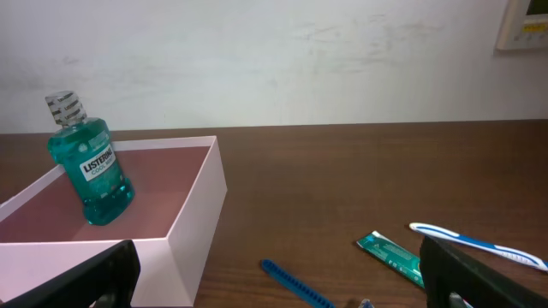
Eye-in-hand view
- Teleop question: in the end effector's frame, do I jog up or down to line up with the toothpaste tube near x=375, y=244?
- Down
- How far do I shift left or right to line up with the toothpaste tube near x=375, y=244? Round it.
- 4 in to the right
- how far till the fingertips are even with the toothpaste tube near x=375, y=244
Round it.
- Approx. 6 in
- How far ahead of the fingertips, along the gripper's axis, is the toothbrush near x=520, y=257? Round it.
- Approx. 5 in
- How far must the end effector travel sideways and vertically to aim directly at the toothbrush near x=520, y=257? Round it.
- 10 in to the right, then 5 in down
